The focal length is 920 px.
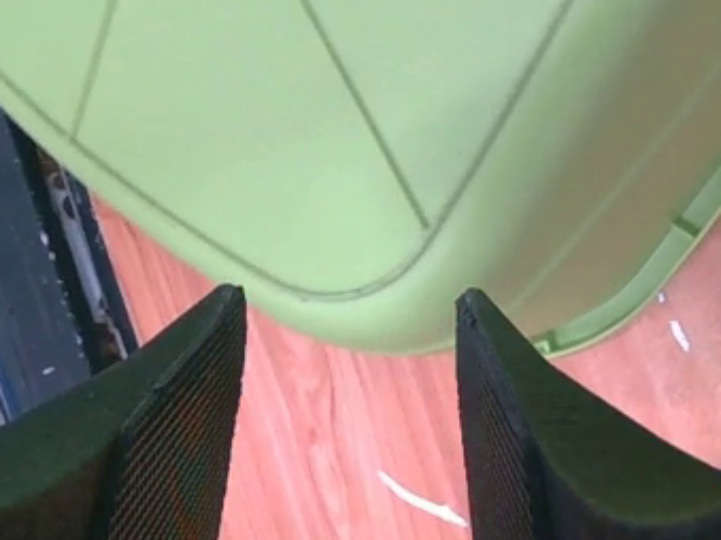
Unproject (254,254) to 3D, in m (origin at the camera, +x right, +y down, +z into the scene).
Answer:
(-0.024, -0.004, 0.207)

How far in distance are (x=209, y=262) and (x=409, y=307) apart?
54 millimetres

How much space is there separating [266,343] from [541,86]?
0.188 metres

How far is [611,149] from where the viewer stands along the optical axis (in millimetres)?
174

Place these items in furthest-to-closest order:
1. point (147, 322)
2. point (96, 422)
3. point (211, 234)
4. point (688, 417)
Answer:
point (147, 322) > point (688, 417) > point (211, 234) > point (96, 422)

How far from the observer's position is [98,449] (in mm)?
84

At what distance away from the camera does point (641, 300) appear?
9.46 inches

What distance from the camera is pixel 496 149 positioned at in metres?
0.169

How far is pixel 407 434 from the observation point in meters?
0.300

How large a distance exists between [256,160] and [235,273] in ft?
0.091

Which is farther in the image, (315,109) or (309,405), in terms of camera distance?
(309,405)

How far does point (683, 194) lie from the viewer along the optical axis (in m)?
0.217

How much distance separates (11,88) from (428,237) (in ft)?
0.441

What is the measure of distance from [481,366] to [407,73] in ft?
0.264

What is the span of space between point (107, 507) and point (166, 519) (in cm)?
2.0

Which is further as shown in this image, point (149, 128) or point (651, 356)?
point (651, 356)

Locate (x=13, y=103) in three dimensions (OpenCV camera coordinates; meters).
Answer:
(-0.094, -0.046, 0.248)

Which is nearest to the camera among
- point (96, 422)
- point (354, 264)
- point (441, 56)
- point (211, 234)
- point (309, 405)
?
point (96, 422)

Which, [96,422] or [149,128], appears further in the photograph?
[149,128]

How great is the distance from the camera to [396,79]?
0.176 m

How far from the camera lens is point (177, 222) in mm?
220

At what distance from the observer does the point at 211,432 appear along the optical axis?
11.7cm

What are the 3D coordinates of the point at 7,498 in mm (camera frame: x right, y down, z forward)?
(-25, 16, 67)
